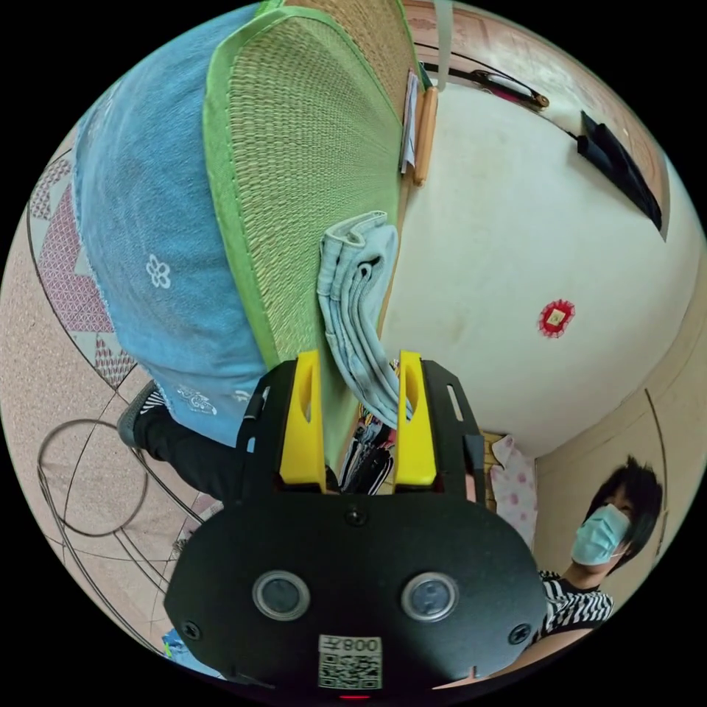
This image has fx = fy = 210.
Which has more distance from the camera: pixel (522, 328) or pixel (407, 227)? Pixel (522, 328)
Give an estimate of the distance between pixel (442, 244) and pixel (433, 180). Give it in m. 0.230 m
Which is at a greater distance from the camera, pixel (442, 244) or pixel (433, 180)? Pixel (442, 244)
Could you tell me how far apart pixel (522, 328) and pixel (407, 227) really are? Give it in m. 0.674 m
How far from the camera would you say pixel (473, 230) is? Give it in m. 0.567 m
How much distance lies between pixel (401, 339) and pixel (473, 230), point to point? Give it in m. 0.617 m
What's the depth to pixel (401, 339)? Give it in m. 1.050 m
